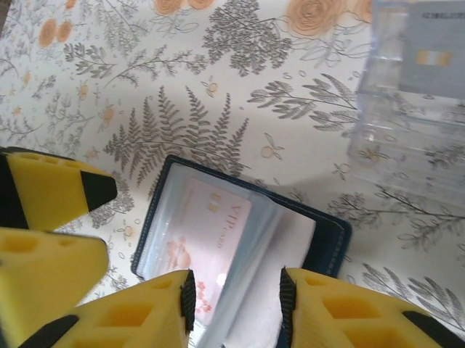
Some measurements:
Prompt: If a robot cleared objects in order of distance from the camera, nearest first, would the top sleeve at (211, 232) be cleared before the greyish card at (436, 51)?
Response: no

Prompt: If depth is the z coordinate along the optical axis, pointing away from the lens, is the depth of the top sleeve at (211, 232) higher than that of the greyish card at (436, 51)?
Response: yes

Prompt: If this picture were rotated 180 degrees, would the top sleeve at (211, 232) end up to the left or right of the greyish card at (436, 51)?
Response: right

Prompt: Viewed upside down, would the greyish card at (436, 51) look lower in the photo than the top sleeve at (211, 232)?
Response: yes

Prompt: Which way should the camera pan to bring the greyish card at (436, 51) to the middle of the frame: left or right?
Response: right

